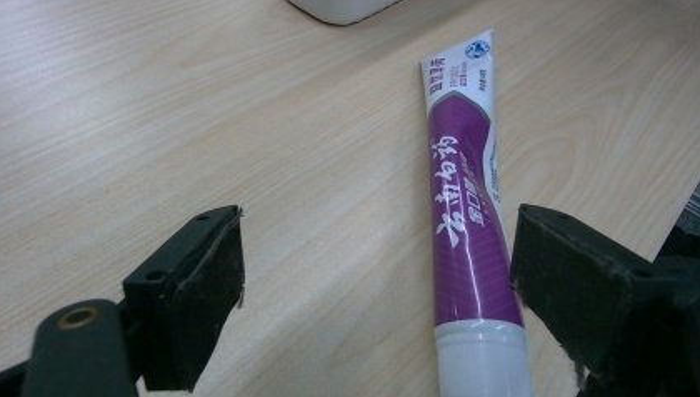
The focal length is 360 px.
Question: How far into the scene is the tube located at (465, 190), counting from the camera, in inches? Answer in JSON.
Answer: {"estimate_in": 5.5}

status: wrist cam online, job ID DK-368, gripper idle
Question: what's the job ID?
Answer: DK-368

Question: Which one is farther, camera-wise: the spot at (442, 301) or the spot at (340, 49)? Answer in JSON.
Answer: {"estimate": "spot at (340, 49)"}

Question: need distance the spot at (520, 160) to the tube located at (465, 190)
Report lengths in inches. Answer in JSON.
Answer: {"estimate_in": 2.7}

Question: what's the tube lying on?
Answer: a light wood-grain tabletop

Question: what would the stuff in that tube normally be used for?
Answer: brushing teeth

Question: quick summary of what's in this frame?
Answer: A purple and white toothpaste tube with a white cap lies on a light wood-grain surface between two black gripper fingers, with part of a pale object at the top edge.

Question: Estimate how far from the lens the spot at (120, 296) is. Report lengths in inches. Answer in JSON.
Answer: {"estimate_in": 5.1}

